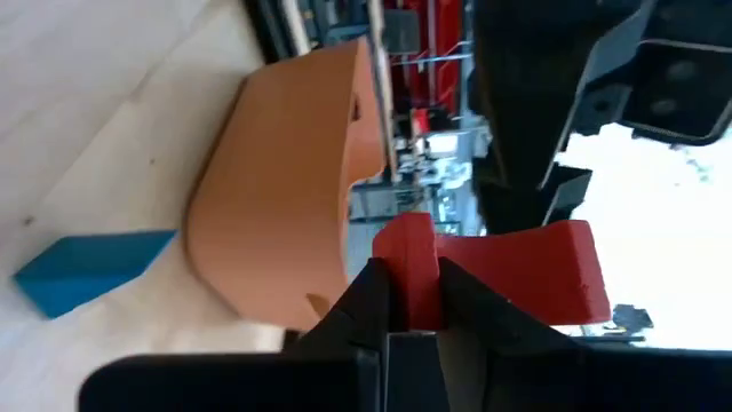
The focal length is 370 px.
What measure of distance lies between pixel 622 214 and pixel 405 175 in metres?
2.199

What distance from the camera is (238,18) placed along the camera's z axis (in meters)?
0.357

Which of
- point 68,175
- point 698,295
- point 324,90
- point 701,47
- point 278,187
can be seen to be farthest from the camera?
point 698,295

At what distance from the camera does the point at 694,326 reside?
125.20 inches

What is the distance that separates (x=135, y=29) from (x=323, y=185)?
0.149 m

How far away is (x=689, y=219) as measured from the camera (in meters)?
3.225

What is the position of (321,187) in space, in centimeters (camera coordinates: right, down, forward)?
(-2.9, -1.3, 23.3)

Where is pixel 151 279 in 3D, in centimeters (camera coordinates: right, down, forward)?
(-13.4, 4.4, 22.6)

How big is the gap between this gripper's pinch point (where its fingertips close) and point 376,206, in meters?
3.921

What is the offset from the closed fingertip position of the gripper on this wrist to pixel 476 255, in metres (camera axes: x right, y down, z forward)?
(0.023, -0.004, 0.003)

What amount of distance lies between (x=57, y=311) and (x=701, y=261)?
14.186ft

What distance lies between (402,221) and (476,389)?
0.161 feet

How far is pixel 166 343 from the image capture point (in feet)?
0.777

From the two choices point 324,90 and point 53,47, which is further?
point 324,90

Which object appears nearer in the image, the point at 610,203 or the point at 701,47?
the point at 701,47

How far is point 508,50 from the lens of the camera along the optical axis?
5.33 inches

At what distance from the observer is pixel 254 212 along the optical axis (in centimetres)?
24.3

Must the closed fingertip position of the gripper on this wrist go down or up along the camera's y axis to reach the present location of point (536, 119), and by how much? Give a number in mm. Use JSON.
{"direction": "up", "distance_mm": 48}

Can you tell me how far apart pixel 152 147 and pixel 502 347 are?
0.244m

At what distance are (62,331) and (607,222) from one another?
13.292ft

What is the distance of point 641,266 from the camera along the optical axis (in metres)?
3.326

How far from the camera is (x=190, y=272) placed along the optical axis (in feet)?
0.872

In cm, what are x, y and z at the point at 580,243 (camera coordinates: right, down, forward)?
(6.2, 1.0, 10.6)

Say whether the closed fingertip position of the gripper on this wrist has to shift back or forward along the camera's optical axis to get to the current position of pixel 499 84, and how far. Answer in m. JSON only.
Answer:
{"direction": "forward", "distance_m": 0.021}

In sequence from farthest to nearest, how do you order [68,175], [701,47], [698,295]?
[698,295]
[68,175]
[701,47]

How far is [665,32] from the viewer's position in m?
0.161
